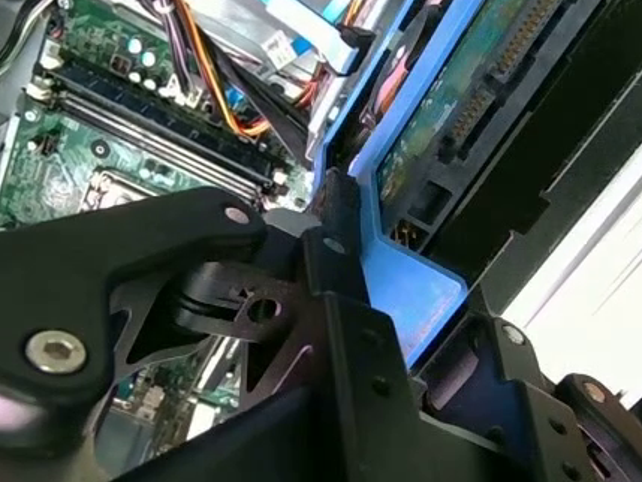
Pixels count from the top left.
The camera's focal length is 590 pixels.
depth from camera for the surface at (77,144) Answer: 37.9 cm
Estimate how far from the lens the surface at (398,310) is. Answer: 13.0 cm
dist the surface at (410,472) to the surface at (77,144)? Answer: 36.2 cm
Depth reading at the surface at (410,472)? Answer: 6.8 cm
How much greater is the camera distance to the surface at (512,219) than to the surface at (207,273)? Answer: 3.7 cm
